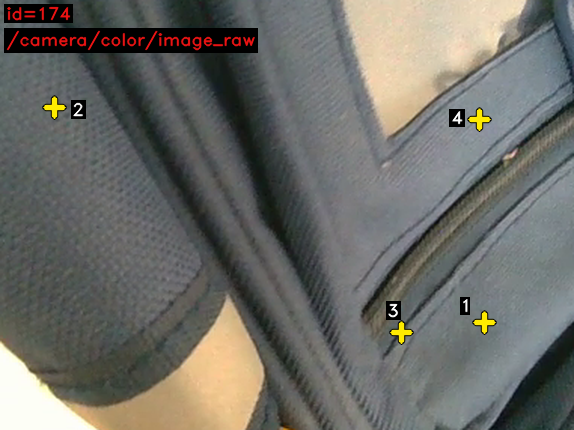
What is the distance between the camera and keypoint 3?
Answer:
14.8 cm
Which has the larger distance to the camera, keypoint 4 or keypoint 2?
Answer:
Keypoint 4
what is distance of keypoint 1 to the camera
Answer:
16.5 cm
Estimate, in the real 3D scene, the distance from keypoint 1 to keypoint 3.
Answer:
3.1 cm
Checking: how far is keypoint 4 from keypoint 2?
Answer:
12.9 cm
